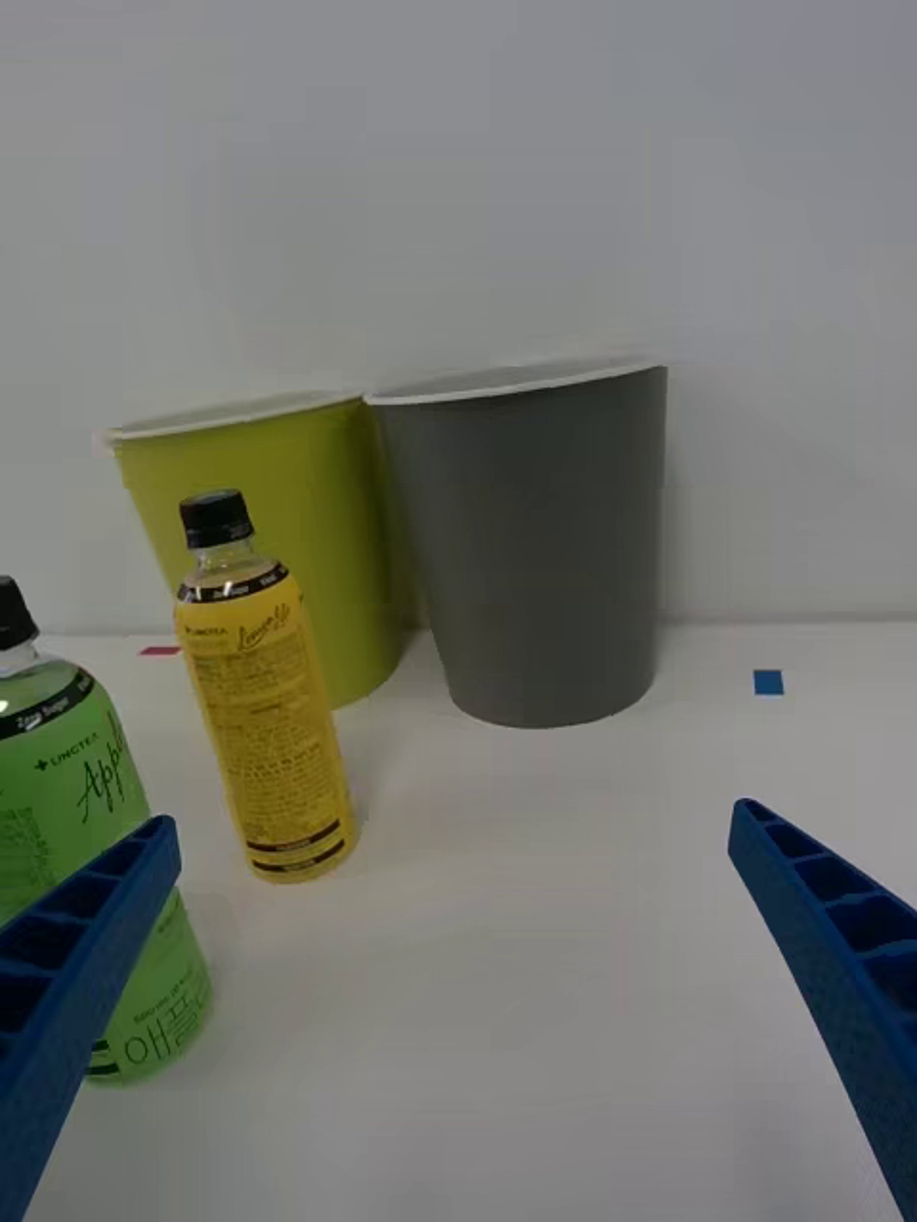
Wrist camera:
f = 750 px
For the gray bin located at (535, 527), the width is 16.1 centimetres.
